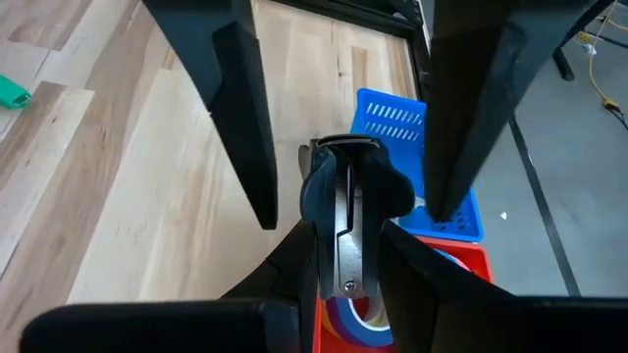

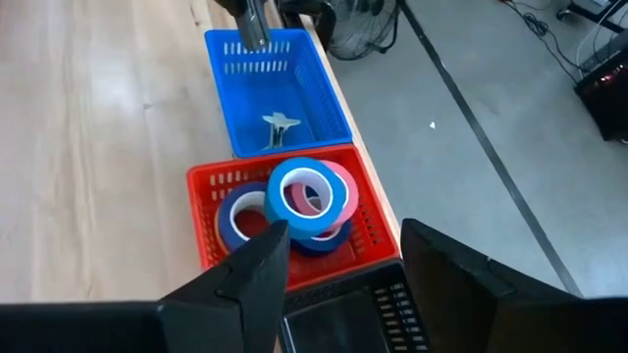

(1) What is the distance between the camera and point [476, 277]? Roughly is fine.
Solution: 65 mm, roughly.
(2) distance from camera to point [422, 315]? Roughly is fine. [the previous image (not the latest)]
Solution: Approximately 65 mm.
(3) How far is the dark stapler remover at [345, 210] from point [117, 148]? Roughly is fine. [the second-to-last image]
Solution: Best guess: 268 mm.
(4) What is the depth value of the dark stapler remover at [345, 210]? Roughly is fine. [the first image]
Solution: I'd say 92 mm.
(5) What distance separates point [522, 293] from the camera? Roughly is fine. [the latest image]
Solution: It's 58 mm away.
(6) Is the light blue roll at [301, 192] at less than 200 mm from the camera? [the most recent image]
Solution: No
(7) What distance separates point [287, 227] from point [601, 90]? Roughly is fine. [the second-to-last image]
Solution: About 3383 mm apart.
